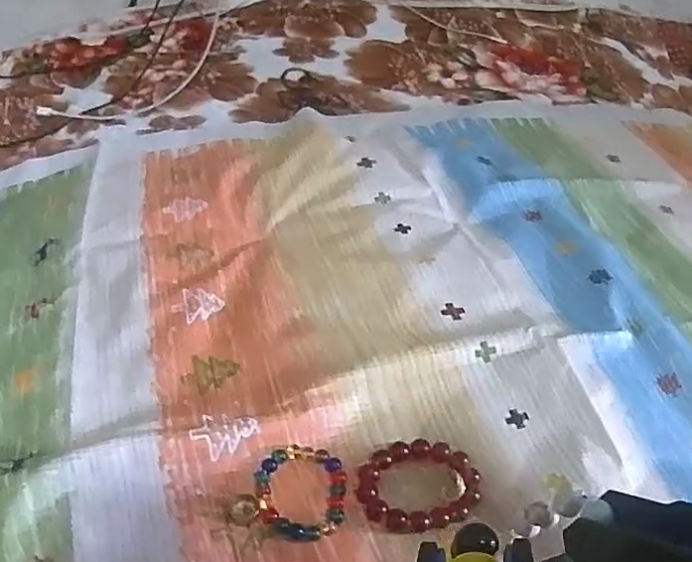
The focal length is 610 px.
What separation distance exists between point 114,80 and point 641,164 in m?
0.715

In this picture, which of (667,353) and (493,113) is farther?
(493,113)

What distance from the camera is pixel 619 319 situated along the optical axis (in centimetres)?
45.8

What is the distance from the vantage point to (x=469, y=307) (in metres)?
0.470

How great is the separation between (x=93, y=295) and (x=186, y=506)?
8.58 inches

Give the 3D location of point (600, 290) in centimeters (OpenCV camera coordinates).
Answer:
(21.2, 0.3, 48.3)

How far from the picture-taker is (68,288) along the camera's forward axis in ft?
1.585

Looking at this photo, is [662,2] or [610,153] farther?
[662,2]

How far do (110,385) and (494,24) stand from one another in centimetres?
83.2

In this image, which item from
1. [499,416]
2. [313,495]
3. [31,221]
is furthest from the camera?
[31,221]

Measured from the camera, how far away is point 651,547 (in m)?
0.135

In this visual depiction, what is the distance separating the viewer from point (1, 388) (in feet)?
1.306

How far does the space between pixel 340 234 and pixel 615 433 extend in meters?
0.289

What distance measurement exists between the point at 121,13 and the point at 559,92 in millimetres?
706

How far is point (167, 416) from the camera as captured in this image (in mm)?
381

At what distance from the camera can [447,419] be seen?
0.390 meters

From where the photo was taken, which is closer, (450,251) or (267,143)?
(450,251)

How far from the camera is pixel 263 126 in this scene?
2.329 feet

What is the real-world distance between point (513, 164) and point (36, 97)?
2.131 feet

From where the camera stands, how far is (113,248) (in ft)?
1.700

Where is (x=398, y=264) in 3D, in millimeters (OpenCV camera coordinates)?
(43, -14, 505)

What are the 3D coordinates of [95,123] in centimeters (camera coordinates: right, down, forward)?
(-32.1, -21.0, 71.8)

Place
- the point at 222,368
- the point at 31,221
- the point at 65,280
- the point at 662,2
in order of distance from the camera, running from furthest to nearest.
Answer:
the point at 662,2, the point at 31,221, the point at 65,280, the point at 222,368
